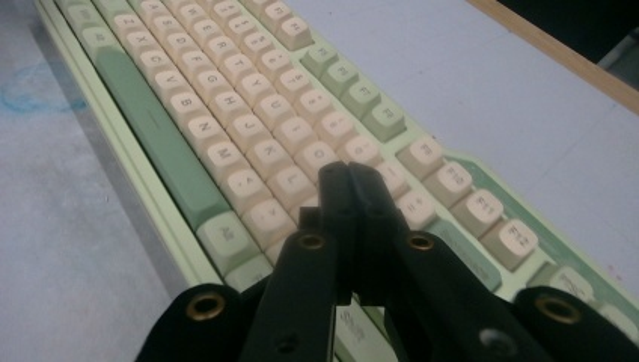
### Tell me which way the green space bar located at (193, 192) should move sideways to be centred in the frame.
right

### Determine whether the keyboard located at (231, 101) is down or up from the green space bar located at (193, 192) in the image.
up

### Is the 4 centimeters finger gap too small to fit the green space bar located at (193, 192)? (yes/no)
no

